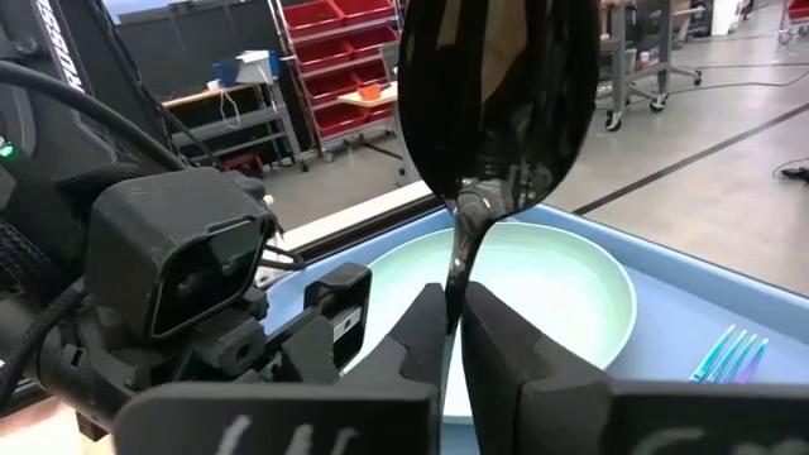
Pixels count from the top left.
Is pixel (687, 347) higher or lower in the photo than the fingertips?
lower
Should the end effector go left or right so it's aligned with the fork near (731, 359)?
right
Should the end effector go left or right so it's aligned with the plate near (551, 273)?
right
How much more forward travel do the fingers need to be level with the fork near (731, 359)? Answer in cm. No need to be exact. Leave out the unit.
13
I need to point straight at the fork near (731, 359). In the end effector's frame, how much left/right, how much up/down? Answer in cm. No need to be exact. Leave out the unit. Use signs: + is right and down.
[21, 12]
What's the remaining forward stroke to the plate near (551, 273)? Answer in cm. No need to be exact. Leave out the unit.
25
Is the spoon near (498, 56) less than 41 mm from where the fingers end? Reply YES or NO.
NO
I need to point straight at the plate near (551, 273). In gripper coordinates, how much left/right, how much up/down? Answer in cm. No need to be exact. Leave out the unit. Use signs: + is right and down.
[12, 12]
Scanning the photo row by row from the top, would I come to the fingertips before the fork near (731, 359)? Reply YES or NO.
YES
